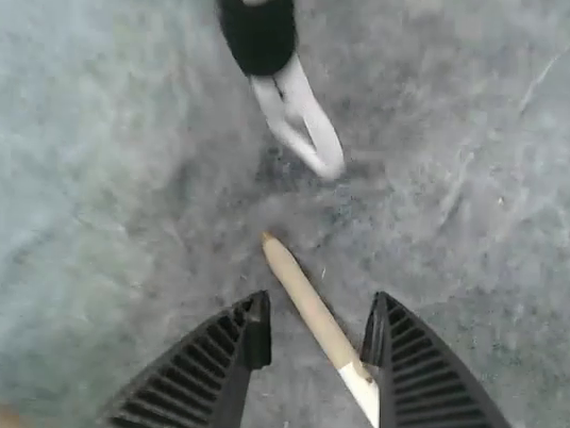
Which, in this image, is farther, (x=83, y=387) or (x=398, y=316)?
(x=83, y=387)

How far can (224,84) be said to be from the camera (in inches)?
9.23

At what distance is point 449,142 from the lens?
21.4 centimetres

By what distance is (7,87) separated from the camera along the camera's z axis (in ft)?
0.82

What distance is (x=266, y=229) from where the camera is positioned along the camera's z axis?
8.63 inches

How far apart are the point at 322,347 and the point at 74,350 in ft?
0.37

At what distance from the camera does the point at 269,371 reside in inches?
8.19

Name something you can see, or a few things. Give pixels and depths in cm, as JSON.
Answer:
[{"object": "tan pencil", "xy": [298, 290], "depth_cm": 20.8}]

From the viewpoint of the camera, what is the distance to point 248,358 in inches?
4.66

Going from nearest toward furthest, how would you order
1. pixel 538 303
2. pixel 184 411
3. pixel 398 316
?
pixel 184 411 → pixel 398 316 → pixel 538 303

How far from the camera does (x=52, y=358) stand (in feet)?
0.73

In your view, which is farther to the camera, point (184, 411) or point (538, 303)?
point (538, 303)

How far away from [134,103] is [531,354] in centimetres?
21.2

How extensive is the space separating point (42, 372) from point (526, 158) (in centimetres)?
23.8

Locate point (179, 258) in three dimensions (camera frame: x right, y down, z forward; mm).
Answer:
(-49, 20, 223)

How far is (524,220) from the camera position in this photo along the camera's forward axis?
20.4 centimetres

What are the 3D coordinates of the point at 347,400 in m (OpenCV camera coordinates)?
(0.026, 0.080, 0.201)

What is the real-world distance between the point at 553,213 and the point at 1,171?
25.7cm
